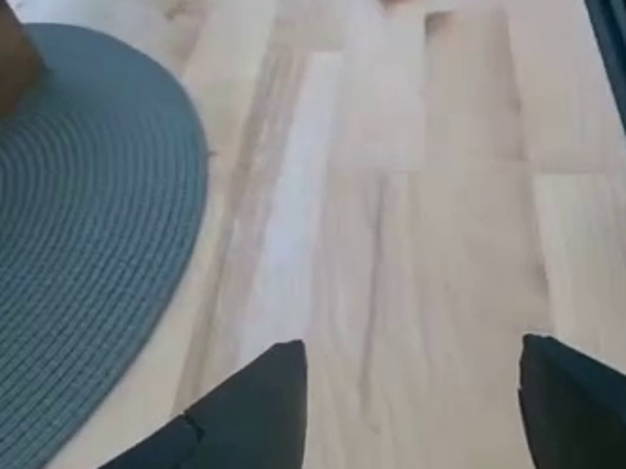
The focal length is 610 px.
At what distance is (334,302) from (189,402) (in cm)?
6.9

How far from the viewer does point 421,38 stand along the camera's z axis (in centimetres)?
35.6

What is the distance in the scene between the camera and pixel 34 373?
254 millimetres

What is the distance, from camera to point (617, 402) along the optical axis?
0.075m

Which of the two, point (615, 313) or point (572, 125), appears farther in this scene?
point (572, 125)

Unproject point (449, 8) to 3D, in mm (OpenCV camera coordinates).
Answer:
(84, -138, 371)

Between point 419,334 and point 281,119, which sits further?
point 281,119

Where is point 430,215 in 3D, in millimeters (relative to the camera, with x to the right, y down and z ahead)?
(53, -8, 271)

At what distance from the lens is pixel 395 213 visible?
10.84 inches

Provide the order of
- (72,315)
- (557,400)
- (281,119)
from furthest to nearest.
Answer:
1. (281,119)
2. (72,315)
3. (557,400)

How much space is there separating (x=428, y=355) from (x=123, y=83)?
0.838 feet

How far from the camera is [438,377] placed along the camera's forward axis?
222 millimetres

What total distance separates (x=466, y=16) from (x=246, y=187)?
176 mm

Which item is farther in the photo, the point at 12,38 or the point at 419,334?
the point at 12,38

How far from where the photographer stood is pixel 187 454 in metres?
0.065

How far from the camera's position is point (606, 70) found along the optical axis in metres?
0.311

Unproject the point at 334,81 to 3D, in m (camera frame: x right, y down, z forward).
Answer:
(0.013, -0.085, 0.344)

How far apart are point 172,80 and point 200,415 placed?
0.323m

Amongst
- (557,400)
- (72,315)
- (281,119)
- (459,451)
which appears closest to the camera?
(557,400)

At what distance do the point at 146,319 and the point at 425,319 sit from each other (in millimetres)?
116

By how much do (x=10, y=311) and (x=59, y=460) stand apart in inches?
3.17

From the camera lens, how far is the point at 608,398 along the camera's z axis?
0.076 metres

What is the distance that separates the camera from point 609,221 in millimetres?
250
